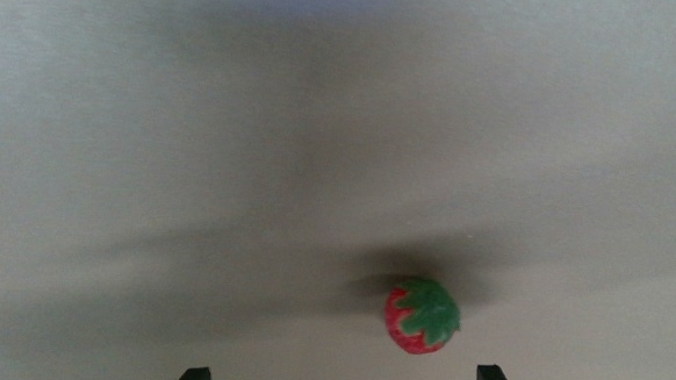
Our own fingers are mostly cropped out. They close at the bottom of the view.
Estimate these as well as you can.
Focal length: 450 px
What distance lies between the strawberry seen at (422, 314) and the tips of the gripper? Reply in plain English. Straight-line range from the fingertips to the strawberry seen at (422, 314): 0.041 metres.
